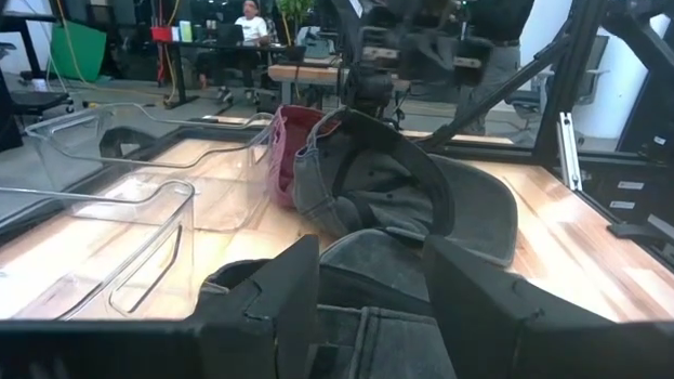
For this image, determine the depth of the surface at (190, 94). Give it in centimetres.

448.0 centimetres

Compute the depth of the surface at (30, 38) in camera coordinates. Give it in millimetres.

3530 millimetres

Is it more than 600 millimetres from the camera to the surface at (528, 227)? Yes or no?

no

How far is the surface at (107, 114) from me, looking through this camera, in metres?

0.544 metres

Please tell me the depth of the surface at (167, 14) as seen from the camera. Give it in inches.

153.7 inches

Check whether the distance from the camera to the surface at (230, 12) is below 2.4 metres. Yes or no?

no

